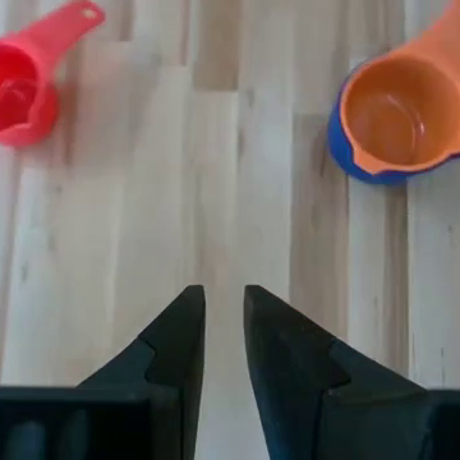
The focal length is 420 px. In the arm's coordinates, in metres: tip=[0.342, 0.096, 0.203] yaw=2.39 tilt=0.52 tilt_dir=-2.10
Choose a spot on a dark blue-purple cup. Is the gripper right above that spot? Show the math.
Dark blue-purple cup: pixel (349, 151)
Spot straight below the gripper: (241, 303)
Error right in the picture ≈ 0.076 m
Error up in the picture ≈ 0.100 m
Picture right, in the arm's axes = (cos(yaw), sin(yaw)) = (cos(2.39), sin(2.39)) = (-0.731, 0.683)
Picture up, in the arm's axes = (-sin(yaw), cos(yaw)) = (-0.683, -0.731)
Move = error right × picture right + error up × picture up = 0.076 × (-0.731, 0.683) + 0.100 × (-0.683, -0.731) = (-0.124, -0.021) m
New position = tip + move = (0.342, 0.096) + (-0.124, -0.021) = (0.218, 0.075) m
Distance to move = √((-0.124)² + (-0.021)²) = 0.126 m
Lined up (within 0.02 m)? 0.126 ≥ 0.02, so no
